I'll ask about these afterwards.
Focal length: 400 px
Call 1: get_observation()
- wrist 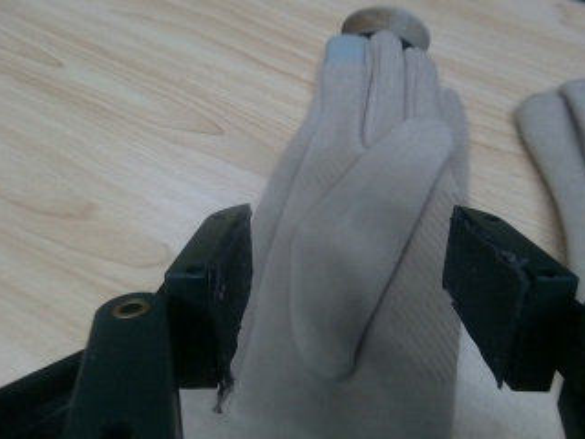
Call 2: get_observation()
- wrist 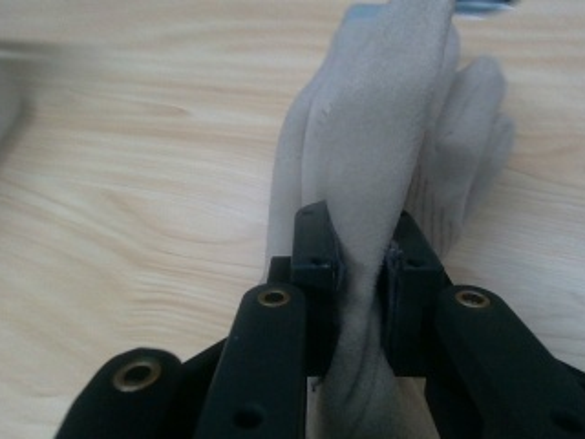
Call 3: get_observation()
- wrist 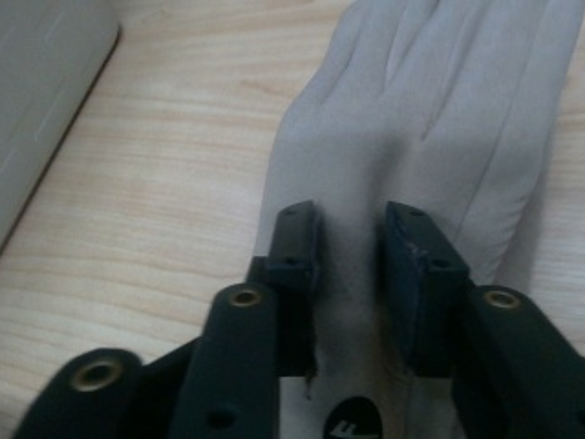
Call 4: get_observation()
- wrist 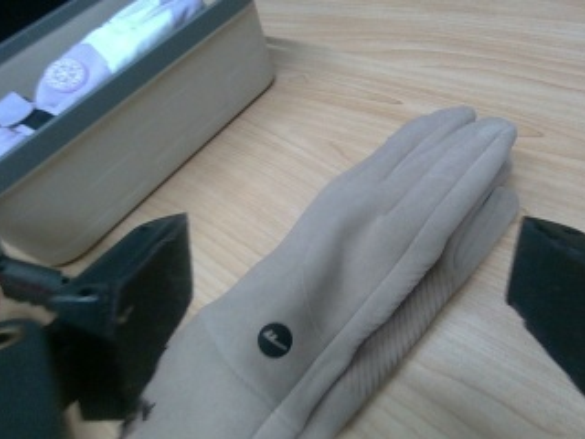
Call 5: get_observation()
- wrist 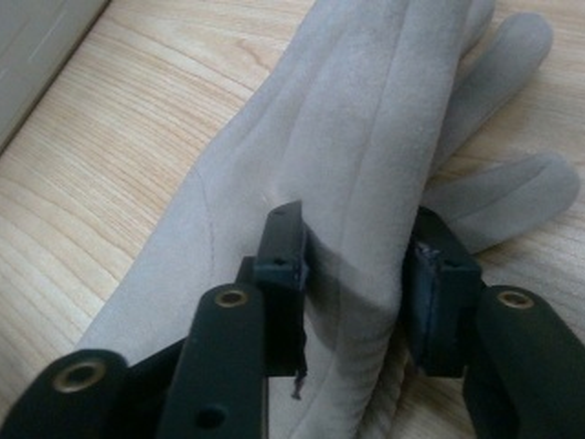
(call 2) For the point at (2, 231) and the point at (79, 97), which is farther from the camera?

the point at (79, 97)

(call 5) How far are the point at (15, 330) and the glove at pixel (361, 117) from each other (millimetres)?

Somewhere around 161 mm.

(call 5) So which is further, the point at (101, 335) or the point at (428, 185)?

The point at (101, 335) is the farther one.

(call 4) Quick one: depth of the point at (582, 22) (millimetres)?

About 293 mm from the camera.

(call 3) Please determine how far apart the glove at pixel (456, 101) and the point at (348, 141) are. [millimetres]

Around 29 mm, point to point.

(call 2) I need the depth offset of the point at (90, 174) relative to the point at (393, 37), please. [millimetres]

113 mm.

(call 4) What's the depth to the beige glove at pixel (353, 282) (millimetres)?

Roughly 182 mm from the viewpoint.

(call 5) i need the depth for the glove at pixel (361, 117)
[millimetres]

Approximately 89 mm.

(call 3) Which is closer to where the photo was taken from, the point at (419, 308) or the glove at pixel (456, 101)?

It's the point at (419, 308).

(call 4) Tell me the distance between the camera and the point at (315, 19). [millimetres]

The depth is 417 mm.

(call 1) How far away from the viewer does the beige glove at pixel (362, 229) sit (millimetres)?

Estimated at 150 mm.

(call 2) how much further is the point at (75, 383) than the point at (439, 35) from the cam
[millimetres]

The gap is 64 mm.

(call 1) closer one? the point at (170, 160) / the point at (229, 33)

The point at (170, 160).

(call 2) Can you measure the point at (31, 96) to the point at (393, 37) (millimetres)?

Estimated: 268 mm.

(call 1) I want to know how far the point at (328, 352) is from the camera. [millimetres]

The point at (328, 352) sits about 125 mm away.

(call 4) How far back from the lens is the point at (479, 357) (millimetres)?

172 mm, roughly.

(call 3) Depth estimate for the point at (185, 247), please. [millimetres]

Depth: 165 mm.

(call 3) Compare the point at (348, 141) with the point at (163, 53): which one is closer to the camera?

The point at (348, 141) is closer.

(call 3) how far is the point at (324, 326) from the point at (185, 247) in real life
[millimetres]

About 94 mm, straight-line.

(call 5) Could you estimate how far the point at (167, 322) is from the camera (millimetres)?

Around 121 mm.

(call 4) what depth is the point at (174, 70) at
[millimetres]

Depth: 276 mm.

